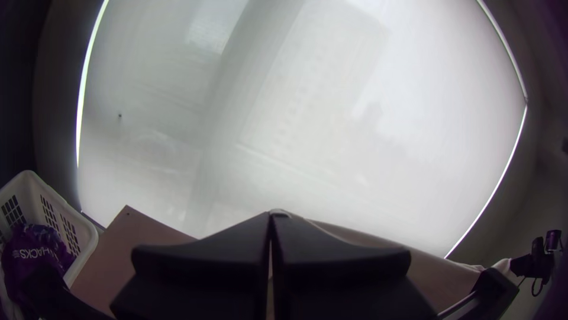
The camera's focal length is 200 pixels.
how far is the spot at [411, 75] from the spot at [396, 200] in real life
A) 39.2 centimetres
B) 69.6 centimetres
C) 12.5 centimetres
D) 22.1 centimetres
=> A
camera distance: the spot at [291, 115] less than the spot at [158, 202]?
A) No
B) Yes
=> B
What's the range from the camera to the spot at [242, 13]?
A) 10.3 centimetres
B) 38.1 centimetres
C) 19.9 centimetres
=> B
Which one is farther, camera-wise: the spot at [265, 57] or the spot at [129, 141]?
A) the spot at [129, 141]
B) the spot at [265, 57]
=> A
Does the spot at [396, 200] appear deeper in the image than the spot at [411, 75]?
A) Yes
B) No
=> A
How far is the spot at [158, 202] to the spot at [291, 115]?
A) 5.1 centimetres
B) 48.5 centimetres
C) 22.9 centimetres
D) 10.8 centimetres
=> B
